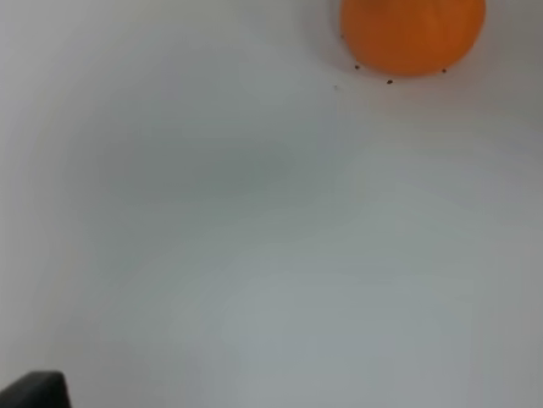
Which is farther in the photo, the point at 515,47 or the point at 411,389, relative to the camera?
the point at 515,47

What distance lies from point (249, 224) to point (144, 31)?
0.531 feet

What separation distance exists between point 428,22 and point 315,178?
4.06 inches

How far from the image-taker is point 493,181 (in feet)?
1.304

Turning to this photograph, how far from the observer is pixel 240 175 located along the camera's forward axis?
426 millimetres

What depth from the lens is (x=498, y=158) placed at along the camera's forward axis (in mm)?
404

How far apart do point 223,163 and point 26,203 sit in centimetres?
11.6

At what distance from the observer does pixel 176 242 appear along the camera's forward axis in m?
0.412

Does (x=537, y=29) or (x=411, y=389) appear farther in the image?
(x=537, y=29)

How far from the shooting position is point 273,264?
395mm

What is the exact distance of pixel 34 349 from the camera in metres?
0.395

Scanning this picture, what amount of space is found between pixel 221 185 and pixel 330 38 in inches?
4.70

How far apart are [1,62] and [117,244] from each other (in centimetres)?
16.3

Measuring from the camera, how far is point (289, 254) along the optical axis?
0.396 meters

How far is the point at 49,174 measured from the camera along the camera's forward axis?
1.468 feet

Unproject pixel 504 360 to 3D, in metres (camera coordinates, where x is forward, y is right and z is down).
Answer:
(0.350, 0.113, 0.076)

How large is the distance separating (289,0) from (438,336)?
0.242 meters

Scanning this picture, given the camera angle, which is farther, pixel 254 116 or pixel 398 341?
pixel 254 116

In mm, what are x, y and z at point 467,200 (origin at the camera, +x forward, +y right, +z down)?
(395, 106, -2)

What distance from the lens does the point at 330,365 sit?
36.3 cm

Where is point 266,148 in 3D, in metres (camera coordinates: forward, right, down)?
(0.432, -0.003, -0.032)
